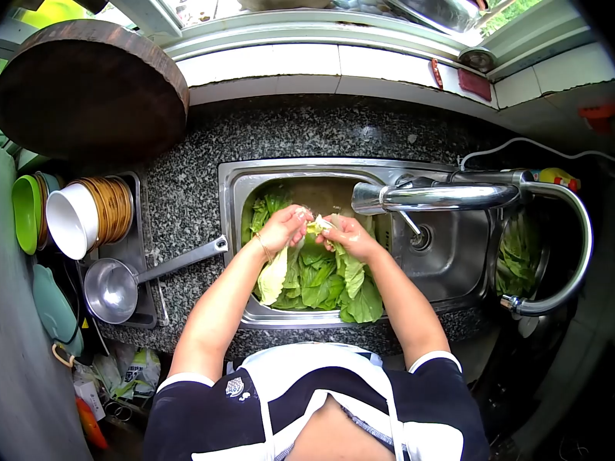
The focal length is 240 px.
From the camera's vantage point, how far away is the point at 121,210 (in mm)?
379

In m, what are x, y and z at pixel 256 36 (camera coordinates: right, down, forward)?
(-0.072, -0.304, 0.270)

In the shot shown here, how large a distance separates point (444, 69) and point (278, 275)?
1.570 ft

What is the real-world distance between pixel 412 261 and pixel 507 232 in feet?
1.060

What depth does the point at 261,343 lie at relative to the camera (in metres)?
0.511

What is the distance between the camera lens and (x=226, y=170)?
45.7 cm

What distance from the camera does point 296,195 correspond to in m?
0.578

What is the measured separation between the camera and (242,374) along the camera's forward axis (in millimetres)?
246

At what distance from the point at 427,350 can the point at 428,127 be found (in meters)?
0.457

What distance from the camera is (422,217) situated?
2.607 feet

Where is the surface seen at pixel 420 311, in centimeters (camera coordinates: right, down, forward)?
(19.3, 13.4, 35.2)

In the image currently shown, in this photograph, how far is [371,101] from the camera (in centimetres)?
39.8

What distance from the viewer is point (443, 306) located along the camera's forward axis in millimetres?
547

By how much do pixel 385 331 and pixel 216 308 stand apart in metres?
0.401

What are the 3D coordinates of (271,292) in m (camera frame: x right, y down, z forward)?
(-0.062, 0.108, 0.400)

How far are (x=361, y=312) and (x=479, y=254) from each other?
15.71 inches

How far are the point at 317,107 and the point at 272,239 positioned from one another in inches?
10.98

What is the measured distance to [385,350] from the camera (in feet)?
1.732
